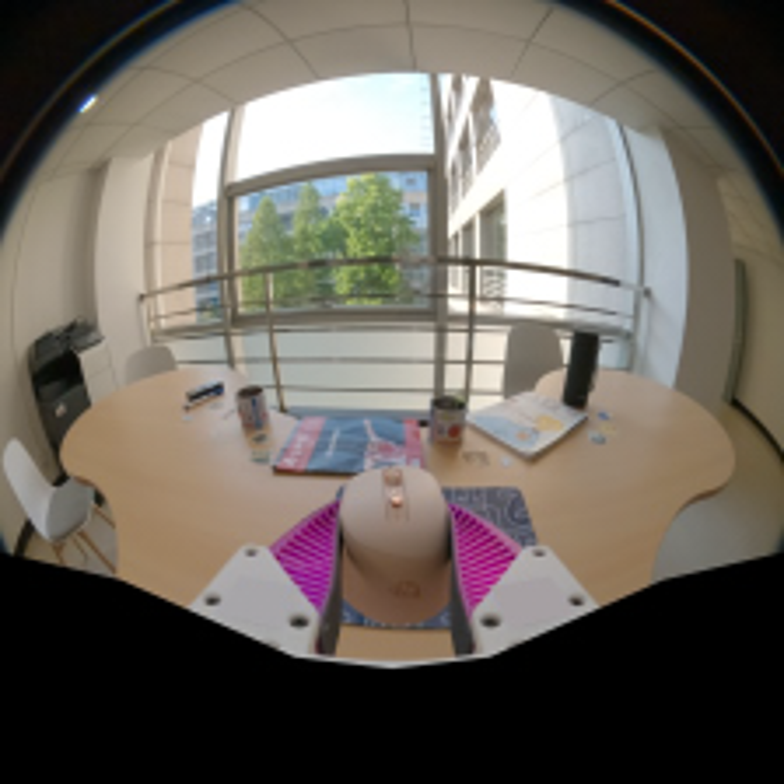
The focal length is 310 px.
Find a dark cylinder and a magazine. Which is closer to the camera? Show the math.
Dark cylinder: at (582, 358), depth: about 69.5 cm
Magazine: at (316, 446), depth: about 59.9 cm
Compare the depths: 59.9 < 69.5
Closer: magazine
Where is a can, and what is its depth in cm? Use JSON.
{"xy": [446, 414], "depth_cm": 57.2}
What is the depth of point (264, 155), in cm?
159.1
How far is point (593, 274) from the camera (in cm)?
162.2
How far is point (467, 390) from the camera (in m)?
1.961
